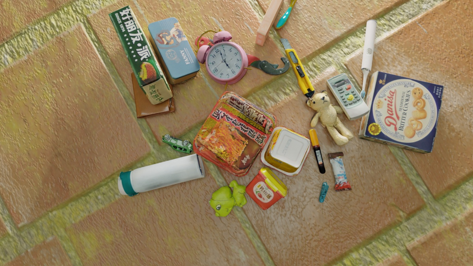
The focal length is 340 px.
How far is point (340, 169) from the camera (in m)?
0.883
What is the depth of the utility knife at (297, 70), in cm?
93.6
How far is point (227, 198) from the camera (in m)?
0.881
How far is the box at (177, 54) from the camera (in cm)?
91.8
